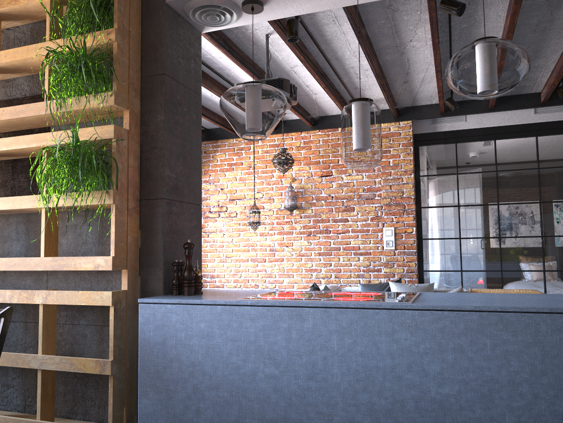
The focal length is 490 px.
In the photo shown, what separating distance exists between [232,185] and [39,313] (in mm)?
4045

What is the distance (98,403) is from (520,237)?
4648 mm

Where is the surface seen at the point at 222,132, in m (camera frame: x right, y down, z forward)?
(-0.78, -1.09, 6.48)

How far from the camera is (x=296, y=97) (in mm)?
3734

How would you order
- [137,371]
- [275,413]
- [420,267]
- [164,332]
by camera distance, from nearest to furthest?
[275,413] → [164,332] → [137,371] → [420,267]

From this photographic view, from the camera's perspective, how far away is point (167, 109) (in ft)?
8.61

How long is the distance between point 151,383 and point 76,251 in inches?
35.9

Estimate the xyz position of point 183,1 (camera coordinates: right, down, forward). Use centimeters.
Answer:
(-53, -115, 265)

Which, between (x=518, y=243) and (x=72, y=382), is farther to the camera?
(x=518, y=243)

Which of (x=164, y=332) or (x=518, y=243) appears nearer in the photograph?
(x=164, y=332)

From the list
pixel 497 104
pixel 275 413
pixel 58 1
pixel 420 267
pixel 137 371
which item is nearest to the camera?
pixel 275 413

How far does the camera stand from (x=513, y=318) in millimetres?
1779

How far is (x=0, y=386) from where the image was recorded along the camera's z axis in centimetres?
284

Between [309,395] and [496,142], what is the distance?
453 centimetres

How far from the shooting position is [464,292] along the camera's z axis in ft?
16.7

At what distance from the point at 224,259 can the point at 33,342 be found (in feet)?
12.1

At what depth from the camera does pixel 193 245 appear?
2.49 meters

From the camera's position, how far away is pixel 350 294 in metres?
2.33

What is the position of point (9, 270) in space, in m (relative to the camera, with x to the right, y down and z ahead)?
(-1.61, 0.33, 2.88)

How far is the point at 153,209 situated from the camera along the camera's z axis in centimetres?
258

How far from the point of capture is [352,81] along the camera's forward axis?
4.81m

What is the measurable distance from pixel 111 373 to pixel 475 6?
3255 millimetres

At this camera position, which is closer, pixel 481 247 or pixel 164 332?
pixel 164 332
